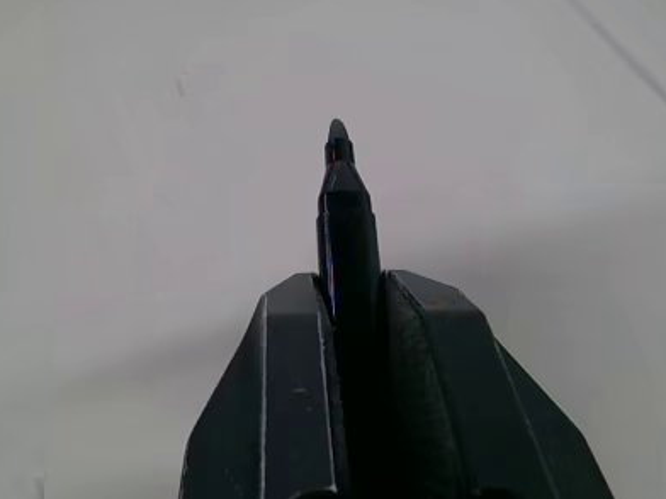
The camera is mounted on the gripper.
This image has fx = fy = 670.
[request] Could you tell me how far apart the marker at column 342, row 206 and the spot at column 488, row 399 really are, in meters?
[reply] About 0.040 metres
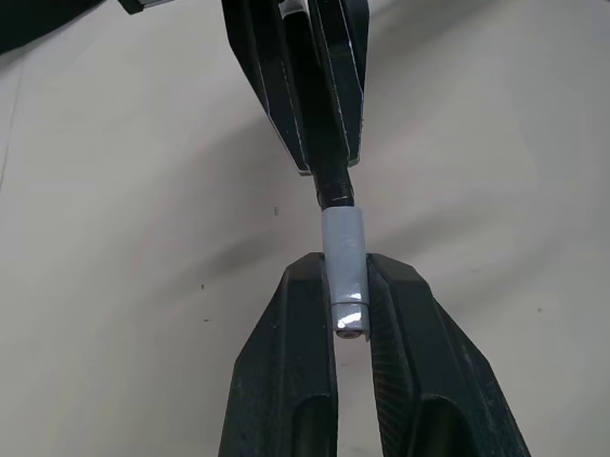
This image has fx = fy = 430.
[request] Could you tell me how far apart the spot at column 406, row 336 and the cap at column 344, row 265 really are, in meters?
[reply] About 0.027 metres
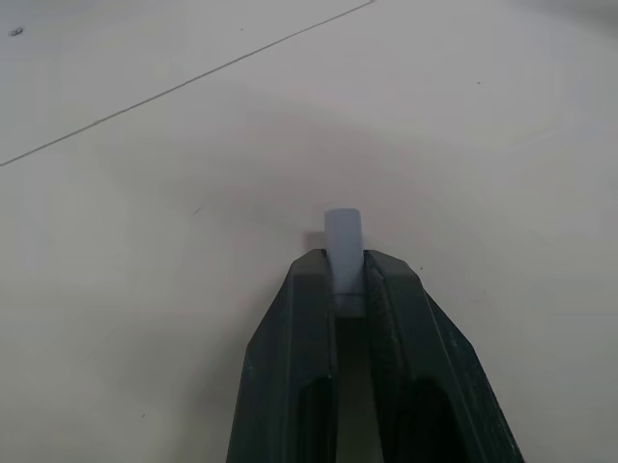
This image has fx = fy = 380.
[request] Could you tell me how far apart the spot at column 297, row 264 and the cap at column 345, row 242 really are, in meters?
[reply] About 0.013 metres
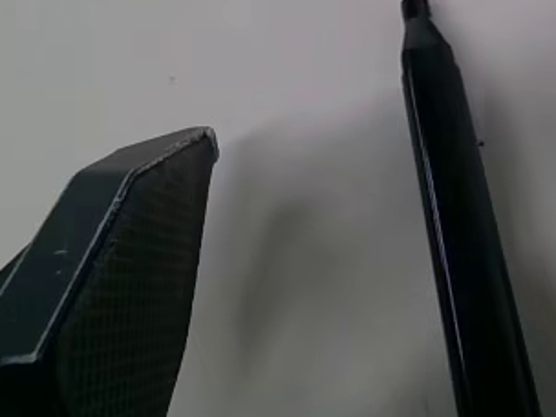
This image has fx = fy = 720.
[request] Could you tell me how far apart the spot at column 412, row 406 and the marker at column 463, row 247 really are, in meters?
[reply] About 0.024 metres
